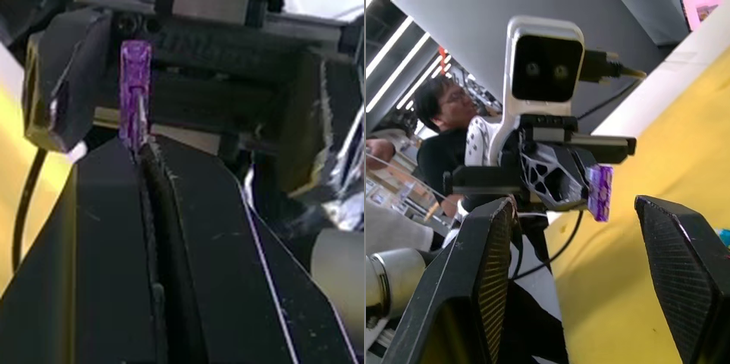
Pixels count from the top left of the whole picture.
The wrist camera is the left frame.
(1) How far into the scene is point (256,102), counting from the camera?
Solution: It's about 19.5 cm away.
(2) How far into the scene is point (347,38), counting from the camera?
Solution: It's about 19.4 cm away.
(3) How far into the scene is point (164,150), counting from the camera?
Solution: It's about 8.6 cm away.
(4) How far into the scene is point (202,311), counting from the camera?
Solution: It's about 6.4 cm away.
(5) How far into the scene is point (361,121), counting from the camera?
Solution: It's about 14.9 cm away.
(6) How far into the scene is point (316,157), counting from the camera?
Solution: It's about 14.4 cm away.
